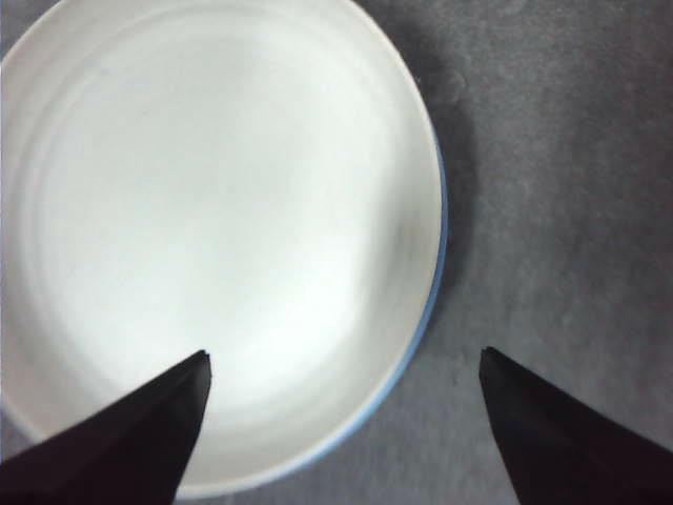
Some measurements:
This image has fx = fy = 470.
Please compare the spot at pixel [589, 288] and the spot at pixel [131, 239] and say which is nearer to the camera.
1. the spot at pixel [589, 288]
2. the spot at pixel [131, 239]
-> 1
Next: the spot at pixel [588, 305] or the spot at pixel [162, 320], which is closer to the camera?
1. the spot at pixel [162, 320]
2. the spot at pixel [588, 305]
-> 2
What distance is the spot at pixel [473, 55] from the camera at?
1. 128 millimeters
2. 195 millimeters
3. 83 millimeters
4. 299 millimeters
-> 2
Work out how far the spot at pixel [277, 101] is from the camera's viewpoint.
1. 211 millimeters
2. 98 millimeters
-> 1
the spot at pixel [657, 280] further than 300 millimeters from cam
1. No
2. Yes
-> 1
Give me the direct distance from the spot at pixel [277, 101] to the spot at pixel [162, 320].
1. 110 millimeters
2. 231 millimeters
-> 1
